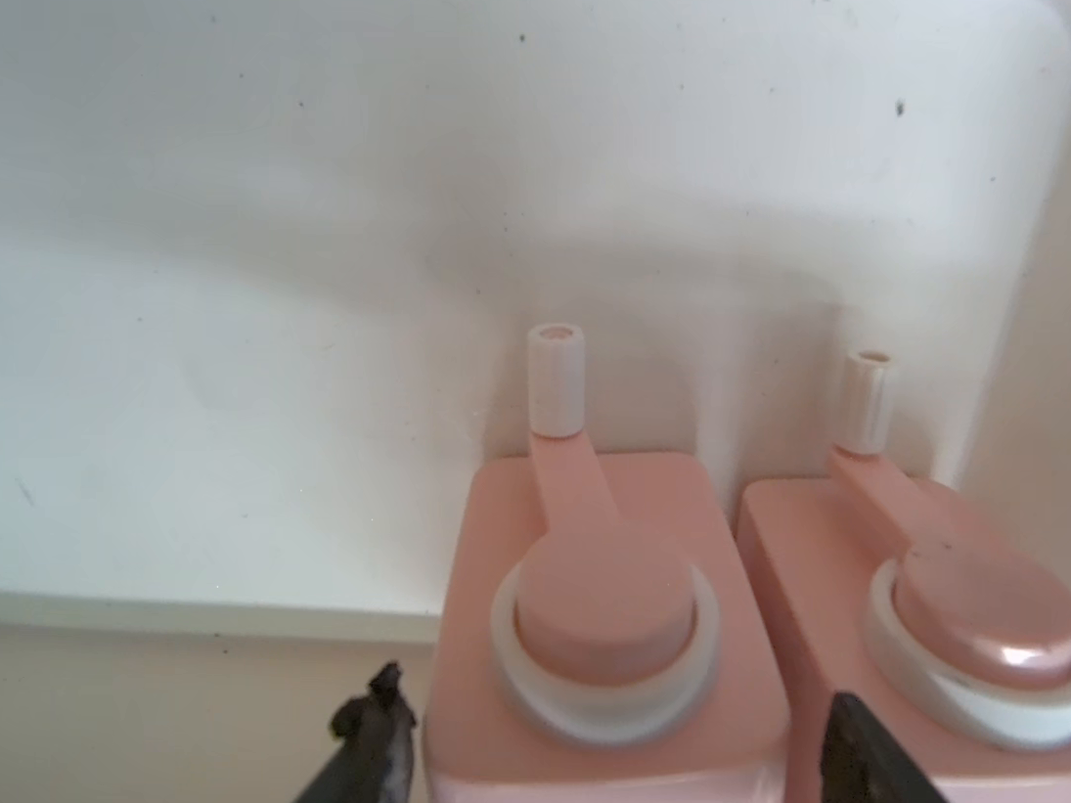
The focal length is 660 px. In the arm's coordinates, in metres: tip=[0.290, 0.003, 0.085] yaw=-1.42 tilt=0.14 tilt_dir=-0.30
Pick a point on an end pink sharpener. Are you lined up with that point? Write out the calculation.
End pink sharpener: pixel (608, 704)
Going straight down, the gripper lands at: (626, 731)
Gap right in the image ~ -0.003 m
Gap up in the image ~ 0.009 m
Image right, in the arm's axes = (cos(yaw), sin(yaw)) = (cos(-1.42), sin(-1.42)) = (0.150, -0.989)
Image up, in the arm's axes = (-sin(yaw), cos(yaw)) = (0.989, 0.150)
Move = gap right * image right + gap up * image up = -0.003 * (0.150, -0.989) + 0.009 * (0.989, 0.150) = (0.008, 0.004) m
New position = tip + move = (0.290, 0.003) + (0.008, 0.004) = (0.298, 0.007) m
Distance to move = sqrt(0.008**2 + 0.004**2) = 0.009 m
Lined up (within 0.02 m)? 0.009 < 0.02, so yes
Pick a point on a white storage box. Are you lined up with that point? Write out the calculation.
White storage box: pixel (204, 97)
Going straight down, the gripper lands at: (626, 731)
Gap right in the image ~ -0.078 m
Gap up in the image ~ 0.082 m
Image right, in the arm's axes = (cos(yaw), sin(yaw)) = (cos(-1.42), sin(-1.42)) = (0.150, -0.989)
Image up, in the arm's axes = (-sin(yaw), cos(yaw)) = (0.989, 0.150)
Move = gap right * image right + gap up * image up = -0.078 * (0.150, -0.989) + 0.082 * (0.989, 0.150) = (0.069, 0.089) m
New position = tip + move = (0.290, 0.003) + (0.069, 0.089) = (0.359, 0.092) m
Distance to move = sqrt(0.069**2 + 0.089**2) = 0.113 m
Lined up (within 0.02 m)? 0.113 >= 0.02, so no
